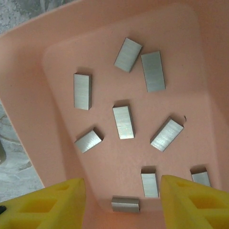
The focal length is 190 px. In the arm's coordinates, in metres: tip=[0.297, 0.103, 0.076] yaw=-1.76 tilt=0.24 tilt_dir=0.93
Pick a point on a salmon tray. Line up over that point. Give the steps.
Salmon tray: at (20, 95)
Going straight down, the gripper lands at: (138, 133)
Offset right in the image ≈ -0.070 m
Offset up in the image ≈ 0.039 m
Image right, in the arm's axes = (cos(yaw), sin(yaw)) = (cos(-1.76), sin(-1.76)) = (-0.188, -0.982)
Image up, in the arm's axes = (-sin(yaw), cos(yaw)) = (0.982, -0.188)
Move = offset right · image right + offset up · image up = -0.070 · (-0.188, -0.982) + 0.039 · (0.982, -0.188) = (0.051, 0.061) m
New position = tip + move = (0.297, 0.103) + (0.051, 0.061) = (0.348, 0.164) m
Distance to move = √(0.051² + 0.061²) = 0.080 m
Lined up before the move (within 0.02 m)? 0.080 ≥ 0.02, so no
